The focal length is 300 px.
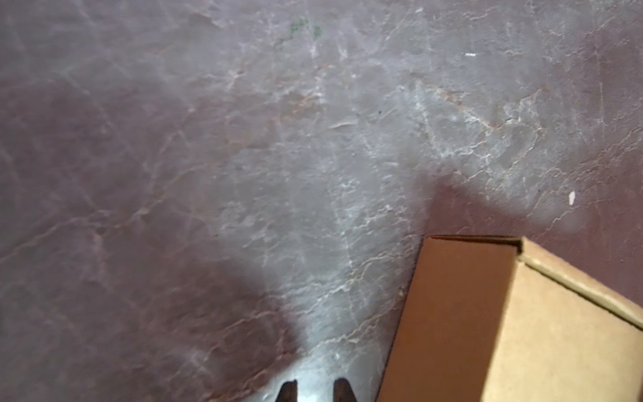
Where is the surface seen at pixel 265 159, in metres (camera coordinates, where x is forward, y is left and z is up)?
(0.106, 0.019, 0.013)

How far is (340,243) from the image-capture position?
0.115 metres

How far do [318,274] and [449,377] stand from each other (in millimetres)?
53

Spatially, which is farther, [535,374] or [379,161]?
[379,161]

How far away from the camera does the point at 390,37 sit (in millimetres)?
130

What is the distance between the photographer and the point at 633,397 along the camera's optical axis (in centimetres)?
11.4

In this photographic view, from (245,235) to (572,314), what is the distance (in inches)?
4.41

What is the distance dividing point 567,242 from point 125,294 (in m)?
0.213

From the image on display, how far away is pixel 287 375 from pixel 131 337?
5.2cm

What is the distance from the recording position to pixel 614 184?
0.631ft

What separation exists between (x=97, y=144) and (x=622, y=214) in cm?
27.6

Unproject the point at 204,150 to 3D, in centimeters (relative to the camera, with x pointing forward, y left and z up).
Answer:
(9.8, 3.8, 1.5)

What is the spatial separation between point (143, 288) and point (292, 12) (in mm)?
100

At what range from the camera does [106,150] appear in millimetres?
87

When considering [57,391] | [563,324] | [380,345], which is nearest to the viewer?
[57,391]

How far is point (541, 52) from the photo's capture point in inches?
6.63

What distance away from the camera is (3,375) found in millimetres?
74

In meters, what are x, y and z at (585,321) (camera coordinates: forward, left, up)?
(0.103, -0.091, -0.039)

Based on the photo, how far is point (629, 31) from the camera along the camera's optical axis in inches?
8.07

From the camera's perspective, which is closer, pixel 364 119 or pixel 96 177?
pixel 96 177

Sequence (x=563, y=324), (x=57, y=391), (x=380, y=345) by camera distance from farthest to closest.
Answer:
1. (x=380, y=345)
2. (x=563, y=324)
3. (x=57, y=391)

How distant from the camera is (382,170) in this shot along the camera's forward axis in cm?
12.5

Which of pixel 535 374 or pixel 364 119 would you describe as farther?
pixel 364 119
